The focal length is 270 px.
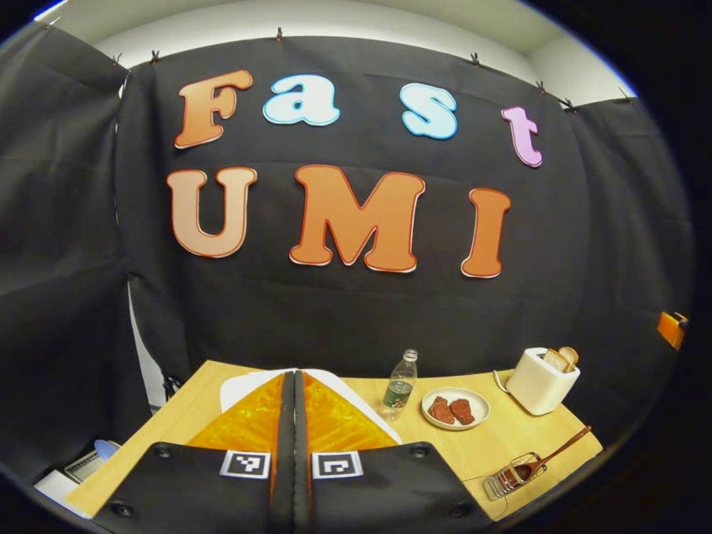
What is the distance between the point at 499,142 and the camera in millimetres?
708

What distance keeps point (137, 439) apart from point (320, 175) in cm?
85.2

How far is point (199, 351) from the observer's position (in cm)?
83.2

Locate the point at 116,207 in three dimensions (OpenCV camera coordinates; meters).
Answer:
(-0.816, -0.246, 0.633)

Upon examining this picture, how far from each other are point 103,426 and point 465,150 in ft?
5.410

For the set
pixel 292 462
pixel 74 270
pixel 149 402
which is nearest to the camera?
pixel 292 462

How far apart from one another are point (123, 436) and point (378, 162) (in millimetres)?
1503

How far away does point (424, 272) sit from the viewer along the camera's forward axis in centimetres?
75.6

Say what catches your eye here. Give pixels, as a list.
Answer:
- white rice cooker (244, 387)

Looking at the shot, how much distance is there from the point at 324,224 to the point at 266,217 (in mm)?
161

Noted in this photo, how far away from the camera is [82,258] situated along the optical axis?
48.4 centimetres

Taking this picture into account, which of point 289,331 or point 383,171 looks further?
point 289,331

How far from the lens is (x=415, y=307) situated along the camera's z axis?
0.773 m

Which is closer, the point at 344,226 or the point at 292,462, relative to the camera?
the point at 292,462

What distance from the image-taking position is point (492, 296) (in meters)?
0.785

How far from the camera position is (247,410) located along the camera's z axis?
93 mm

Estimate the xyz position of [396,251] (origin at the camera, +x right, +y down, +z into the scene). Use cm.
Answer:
(11.3, -4.6, 73.5)

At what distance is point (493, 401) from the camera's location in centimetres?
62.1
